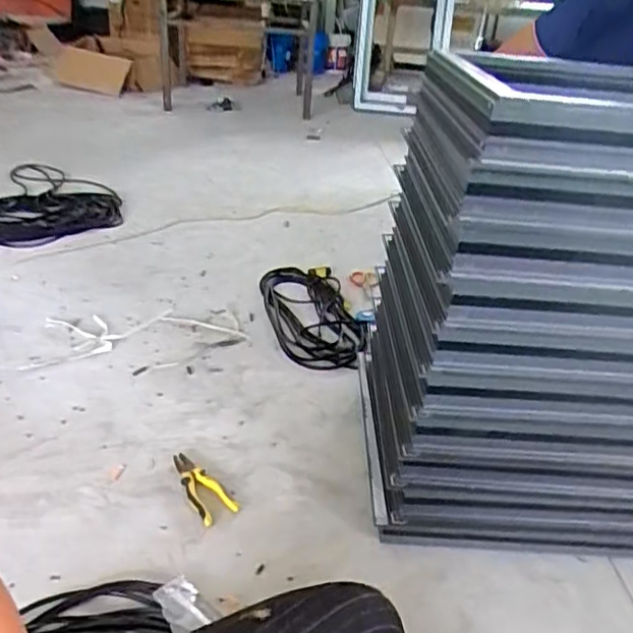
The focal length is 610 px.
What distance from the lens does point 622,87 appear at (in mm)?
1241

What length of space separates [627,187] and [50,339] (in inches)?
53.41

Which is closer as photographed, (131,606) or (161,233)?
(131,606)

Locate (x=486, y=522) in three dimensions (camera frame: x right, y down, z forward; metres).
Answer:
(0.300, 0.362, 1.076)

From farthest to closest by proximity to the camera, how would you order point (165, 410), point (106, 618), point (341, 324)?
point (341, 324), point (165, 410), point (106, 618)

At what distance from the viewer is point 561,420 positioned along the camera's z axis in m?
0.98

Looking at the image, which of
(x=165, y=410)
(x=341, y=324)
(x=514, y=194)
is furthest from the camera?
(x=341, y=324)

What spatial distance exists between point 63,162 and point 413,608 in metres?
2.13

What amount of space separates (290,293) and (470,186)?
1.12 metres

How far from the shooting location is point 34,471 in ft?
3.82

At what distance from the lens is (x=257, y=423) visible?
1.36m

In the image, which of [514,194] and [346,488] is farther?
[346,488]

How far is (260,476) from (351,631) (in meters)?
0.82

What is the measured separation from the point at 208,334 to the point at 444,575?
2.773 ft

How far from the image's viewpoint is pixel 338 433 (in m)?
1.38

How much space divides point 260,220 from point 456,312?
4.564 ft

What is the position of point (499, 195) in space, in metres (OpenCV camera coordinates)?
(0.236, -0.156, 0.790)

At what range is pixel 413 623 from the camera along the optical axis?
103.1 cm

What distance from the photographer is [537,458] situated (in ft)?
3.34

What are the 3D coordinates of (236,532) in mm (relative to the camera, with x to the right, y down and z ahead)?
(-145, 392, 1109)

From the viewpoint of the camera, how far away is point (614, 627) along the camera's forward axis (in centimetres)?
98.6

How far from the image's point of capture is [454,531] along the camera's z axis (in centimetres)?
108.3

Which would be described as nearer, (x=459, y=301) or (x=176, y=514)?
(x=459, y=301)
